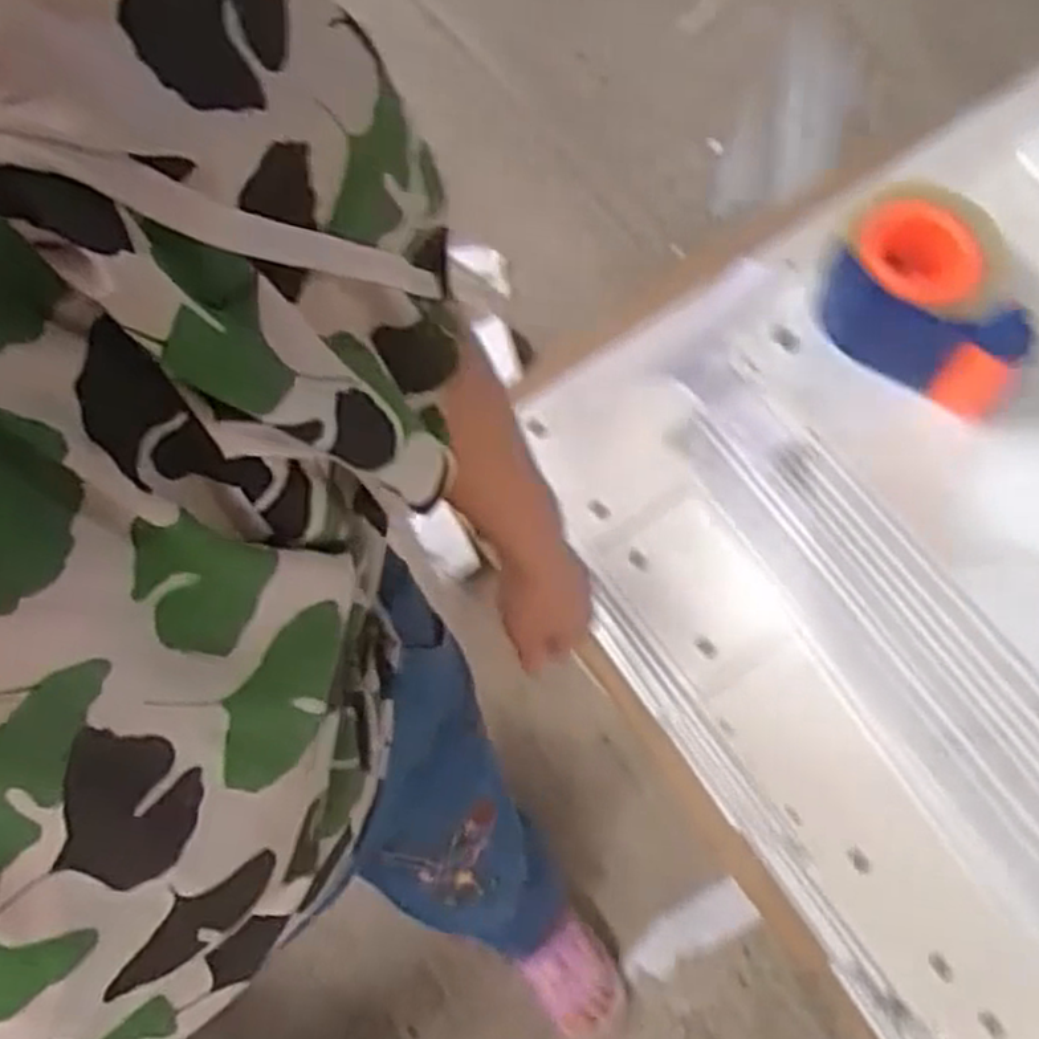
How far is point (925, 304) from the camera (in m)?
0.63
